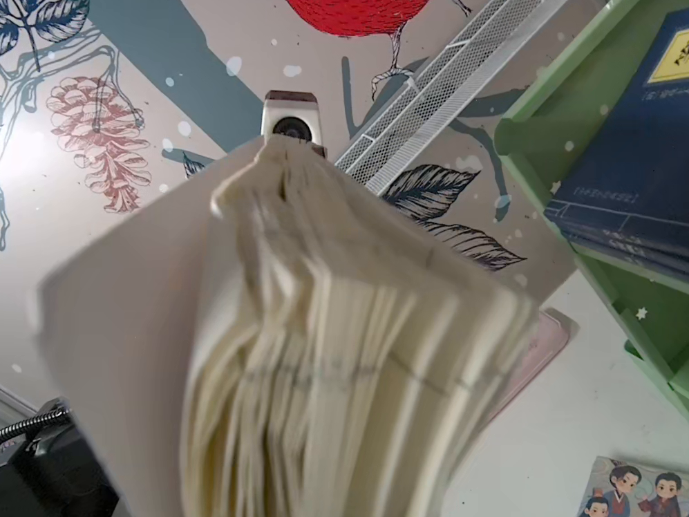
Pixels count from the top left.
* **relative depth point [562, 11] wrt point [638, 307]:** 36cm.
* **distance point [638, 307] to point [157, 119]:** 61cm.
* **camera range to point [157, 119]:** 67cm.
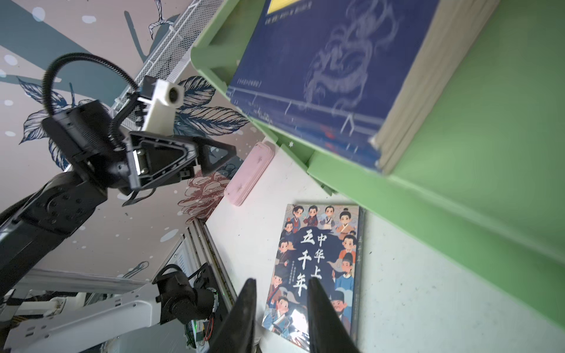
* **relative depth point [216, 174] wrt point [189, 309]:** 30cm.
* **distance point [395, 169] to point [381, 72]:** 5cm.
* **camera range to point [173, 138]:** 24cm.
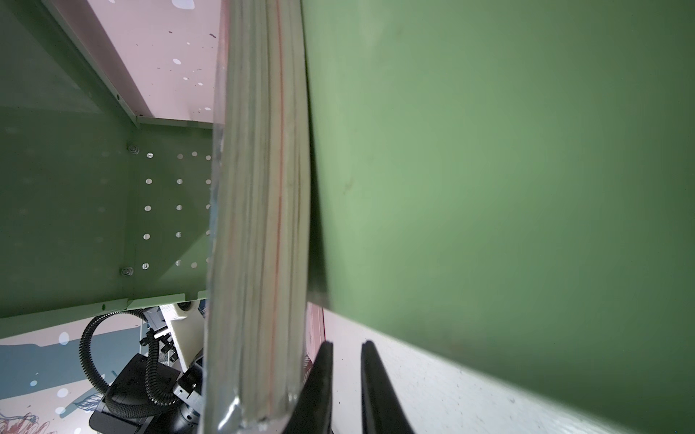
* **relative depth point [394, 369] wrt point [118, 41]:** -15cm.
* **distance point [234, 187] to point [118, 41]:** 59cm.
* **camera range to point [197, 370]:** 27cm.
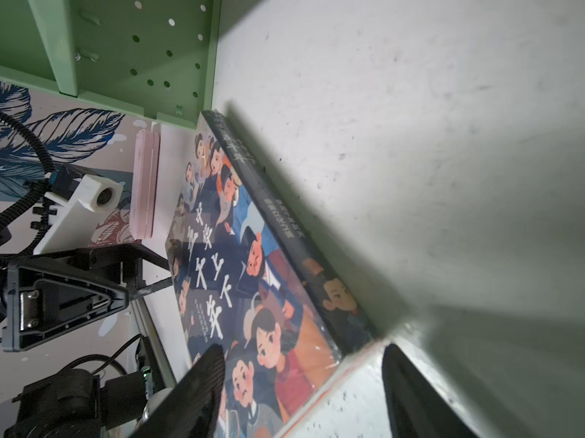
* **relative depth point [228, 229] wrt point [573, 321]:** 12cm.
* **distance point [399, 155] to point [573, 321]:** 8cm.
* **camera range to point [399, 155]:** 11cm.
